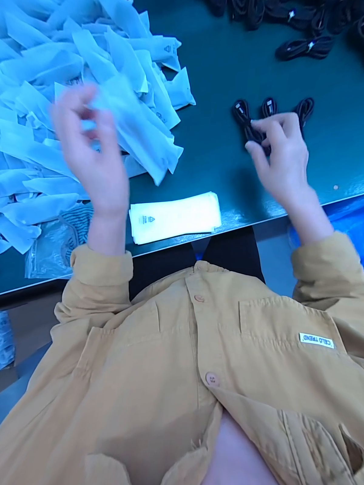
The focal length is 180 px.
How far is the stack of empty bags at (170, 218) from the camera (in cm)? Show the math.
Endpoints: (130, 226), (220, 211)
Real size ≈ 19.1 cm
Size in pixels = √((220 - 130)² + (226 - 211)²) = 91 px
Depth = focal length × real size / size in pixels = 180 × 19.1 / 91 = 37.8 cm
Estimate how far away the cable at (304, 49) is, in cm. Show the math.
Endpoints: (276, 49), (332, 47)
Real size ≈ 12.0 cm
Size in pixels = √((332 - 276)² + (49 - 47)²) = 56 px
Depth = focal length × real size / size in pixels = 180 × 12.0 / 56 = 38.6 cm
